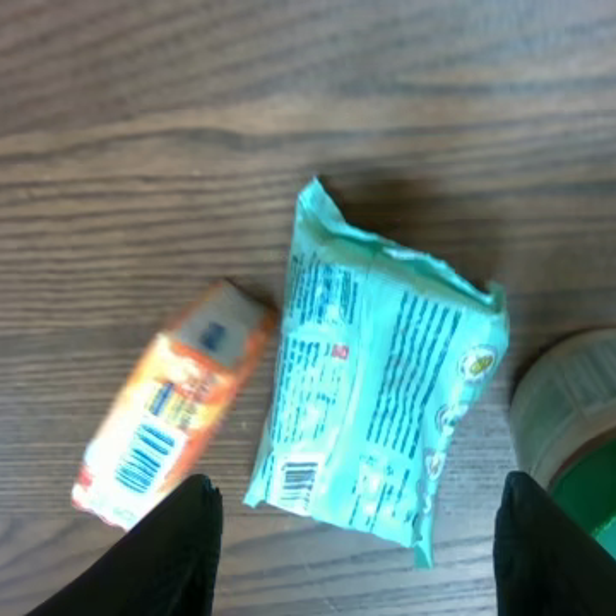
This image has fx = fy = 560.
Query: If this photo were mirrored horizontally, which would appear on the right, the green packet at pixel (392, 331) or the orange packet at pixel (195, 367)? Format: JSON
Result: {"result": "the orange packet"}
Query: Which way would you flick the orange packet at pixel (195, 367), left or right from the camera's view, to widen its gap to the green packet at pixel (392, 331)? Format: JSON
Result: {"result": "left"}
